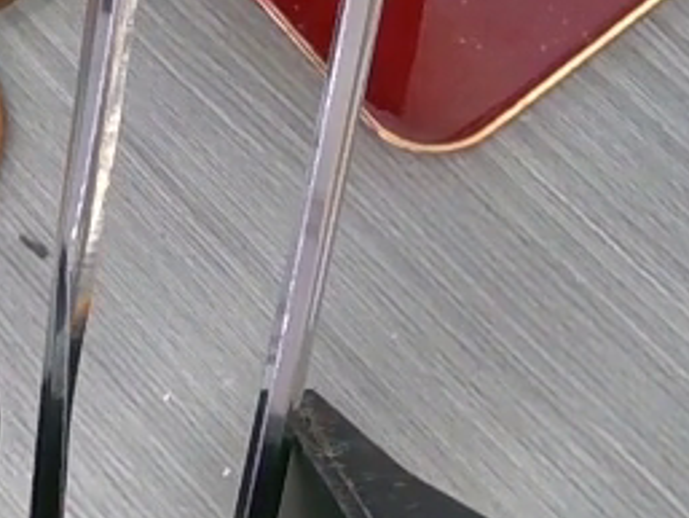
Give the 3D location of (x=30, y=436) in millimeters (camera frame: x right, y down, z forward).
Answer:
(-115, 65, 373)

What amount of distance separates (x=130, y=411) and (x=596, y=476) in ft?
0.542

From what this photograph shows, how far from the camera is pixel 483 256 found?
39.8 cm

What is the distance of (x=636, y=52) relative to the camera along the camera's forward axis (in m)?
0.418

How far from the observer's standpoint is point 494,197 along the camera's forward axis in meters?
0.403

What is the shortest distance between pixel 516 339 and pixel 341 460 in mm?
288

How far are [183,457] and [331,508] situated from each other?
286 mm

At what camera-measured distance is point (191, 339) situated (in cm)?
38.4

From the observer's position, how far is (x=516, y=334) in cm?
39.3

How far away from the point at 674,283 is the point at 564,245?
0.040 meters

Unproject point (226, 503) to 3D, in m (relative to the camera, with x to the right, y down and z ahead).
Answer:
(-0.042, 0.087, 0.373)

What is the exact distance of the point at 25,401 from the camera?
375 millimetres

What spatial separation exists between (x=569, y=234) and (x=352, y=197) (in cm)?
7.9

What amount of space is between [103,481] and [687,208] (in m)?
0.233

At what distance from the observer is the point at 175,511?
37.1cm

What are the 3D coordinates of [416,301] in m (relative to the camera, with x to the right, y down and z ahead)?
(0.025, 0.016, 0.393)

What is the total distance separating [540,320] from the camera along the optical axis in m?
0.395

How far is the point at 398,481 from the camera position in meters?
0.106
